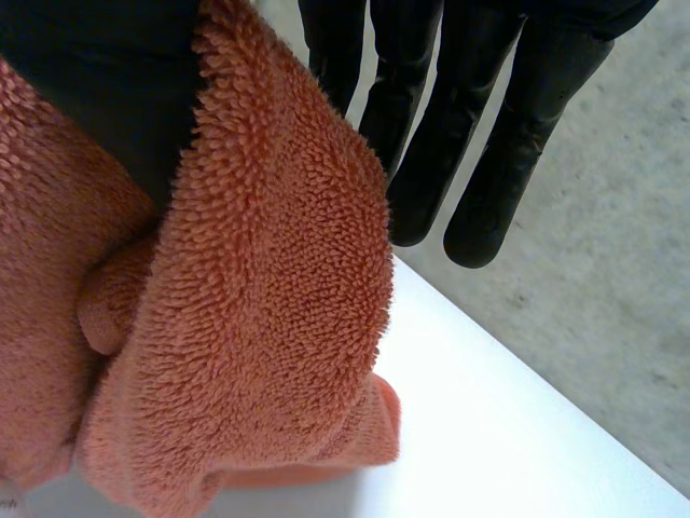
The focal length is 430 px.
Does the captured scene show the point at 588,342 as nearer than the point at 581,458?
No

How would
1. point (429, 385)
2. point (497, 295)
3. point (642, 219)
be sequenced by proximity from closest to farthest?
point (429, 385), point (642, 219), point (497, 295)

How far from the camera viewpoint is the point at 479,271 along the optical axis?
0.695m

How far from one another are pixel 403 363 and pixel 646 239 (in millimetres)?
380

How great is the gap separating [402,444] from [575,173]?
465 mm

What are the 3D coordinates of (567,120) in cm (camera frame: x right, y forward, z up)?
(32.5, 60.5, 19.4)

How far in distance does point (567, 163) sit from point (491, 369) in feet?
1.036

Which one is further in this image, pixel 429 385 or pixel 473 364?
pixel 473 364

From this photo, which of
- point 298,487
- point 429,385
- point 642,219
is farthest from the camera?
point 642,219

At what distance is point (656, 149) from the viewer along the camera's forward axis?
55.3 centimetres

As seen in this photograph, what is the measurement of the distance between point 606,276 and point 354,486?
48.5cm

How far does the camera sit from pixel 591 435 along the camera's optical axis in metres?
0.575

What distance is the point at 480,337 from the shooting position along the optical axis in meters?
0.655

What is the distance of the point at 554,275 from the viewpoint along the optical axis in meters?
0.633

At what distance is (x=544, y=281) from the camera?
0.641 m

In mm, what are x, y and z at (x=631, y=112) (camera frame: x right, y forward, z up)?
(389, 564, 191)

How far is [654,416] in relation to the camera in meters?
0.578

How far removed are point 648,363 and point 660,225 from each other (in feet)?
0.620

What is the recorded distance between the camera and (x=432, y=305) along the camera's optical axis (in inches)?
25.98

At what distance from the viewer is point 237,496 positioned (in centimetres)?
26.5

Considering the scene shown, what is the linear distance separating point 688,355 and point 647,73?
373 millimetres

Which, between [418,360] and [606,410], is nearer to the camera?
[418,360]

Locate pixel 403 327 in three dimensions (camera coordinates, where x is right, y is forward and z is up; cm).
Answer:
(8.1, 55.0, -9.3)
